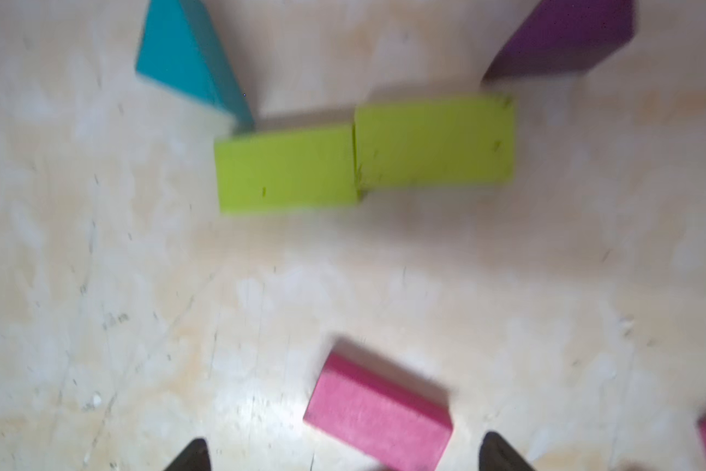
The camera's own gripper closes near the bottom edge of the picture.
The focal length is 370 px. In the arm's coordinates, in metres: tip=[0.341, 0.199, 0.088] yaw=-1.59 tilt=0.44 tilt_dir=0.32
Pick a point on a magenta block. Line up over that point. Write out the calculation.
Magenta block: pixel (368, 412)
Where the gripper would land: (364, 369)
Gap right in the image: about 0.002 m
Gap up in the image: about -0.016 m
Image right, in the arm's axes = (cos(yaw), sin(yaw)) = (cos(-1.59), sin(-1.59)) = (-0.019, -1.000)
Image up, in the arm's axes = (-sin(yaw), cos(yaw)) = (1.000, -0.019)
Move = gap right * image right + gap up * image up = 0.002 * (-0.019, -1.000) + (-0.016) * (1.000, -0.019) = (-0.016, -0.002) m
New position = tip + move = (0.341, 0.199) + (-0.016, -0.002) = (0.325, 0.197) m
Length of the move = sqrt((-0.016)^2 + (-0.002)^2) = 0.016 m
Lined up to begin with (within 0.02 m)? 0.016 < 0.02, so yes
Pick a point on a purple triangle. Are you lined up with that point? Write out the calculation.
Purple triangle: pixel (579, 25)
Where the gripper would land: (364, 369)
Gap right in the image: about 0.071 m
Gap up in the image: about 0.119 m
Image right, in the arm's axes = (cos(yaw), sin(yaw)) = (cos(-1.59), sin(-1.59)) = (-0.019, -1.000)
Image up, in the arm's axes = (-sin(yaw), cos(yaw)) = (1.000, -0.019)
Move = gap right * image right + gap up * image up = 0.071 * (-0.019, -1.000) + 0.119 * (1.000, -0.019) = (0.118, -0.073) m
New position = tip + move = (0.341, 0.199) + (0.118, -0.073) = (0.459, 0.126) m
Length of the move = sqrt(0.118^2 + (-0.073)^2) = 0.139 m
Lined up (within 0.02 m)? 0.139 >= 0.02, so no
